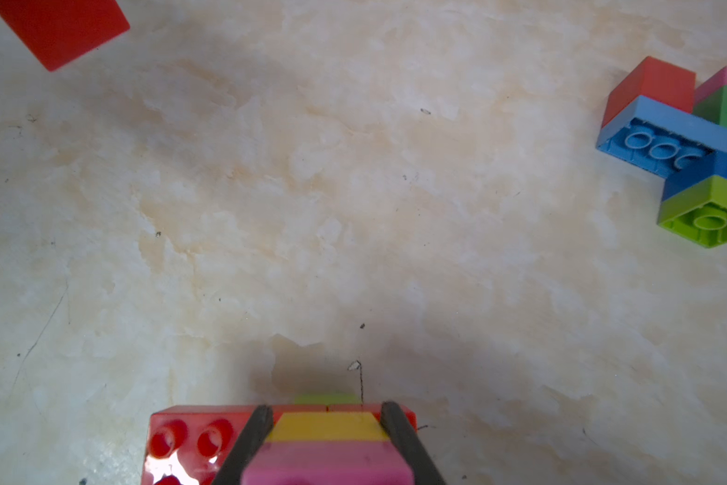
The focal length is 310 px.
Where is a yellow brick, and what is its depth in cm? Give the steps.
Position in the image: (300, 426)
Endpoints: (274, 427), (380, 426)
Span in the image = √((380 − 274)² + (427 − 426)²) = 106 px
True span ≈ 2.8 cm
Depth = focal length × true span ÷ span in the image = 310 × 2.8 ÷ 106 = 8.2 cm
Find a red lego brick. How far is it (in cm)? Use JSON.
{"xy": [64, 15], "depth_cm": 10.2}
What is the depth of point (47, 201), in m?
0.210
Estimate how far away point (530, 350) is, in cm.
17.9
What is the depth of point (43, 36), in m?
0.102
